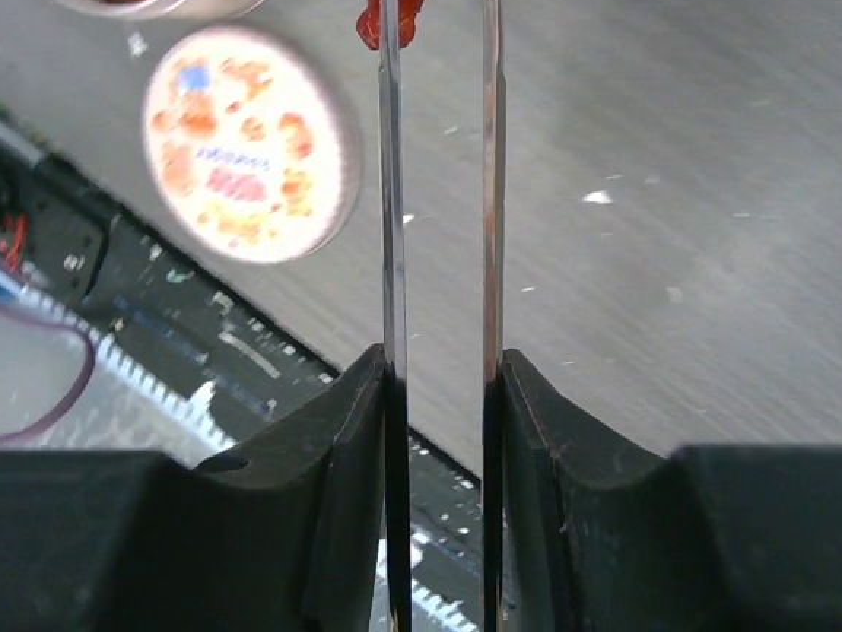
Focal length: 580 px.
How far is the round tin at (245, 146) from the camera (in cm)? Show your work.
Actual size ~ 13.0 cm
Endpoints: (199, 33), (291, 258)
Size in pixels = sqrt((291 - 199)**2 + (258 - 33)**2) = 243 px
Distance from the camera = focal length * actual size / size in pixels = 580 * 13.0 / 243 = 31.0 cm
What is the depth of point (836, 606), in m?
0.03
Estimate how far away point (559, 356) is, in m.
0.33
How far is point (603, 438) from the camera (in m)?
0.09
